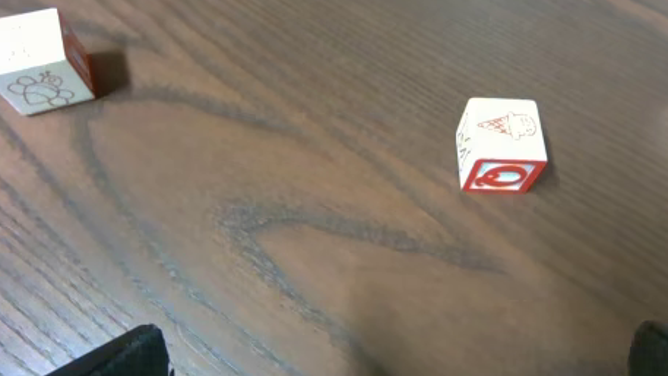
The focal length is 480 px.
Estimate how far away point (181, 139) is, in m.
0.21
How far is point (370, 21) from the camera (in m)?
0.26
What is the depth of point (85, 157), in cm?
20.3
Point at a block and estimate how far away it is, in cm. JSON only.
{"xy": [31, 50], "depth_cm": 19.2}
